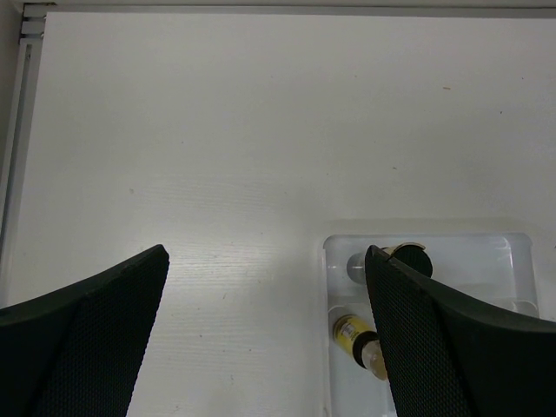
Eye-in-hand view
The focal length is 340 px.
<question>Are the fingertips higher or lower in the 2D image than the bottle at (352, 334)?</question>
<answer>higher</answer>
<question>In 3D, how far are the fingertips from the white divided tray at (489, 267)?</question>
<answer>17.0 inches</answer>
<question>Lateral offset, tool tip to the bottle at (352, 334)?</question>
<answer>3.4 inches right</answer>
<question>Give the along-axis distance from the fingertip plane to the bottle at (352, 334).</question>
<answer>1.9 inches</answer>
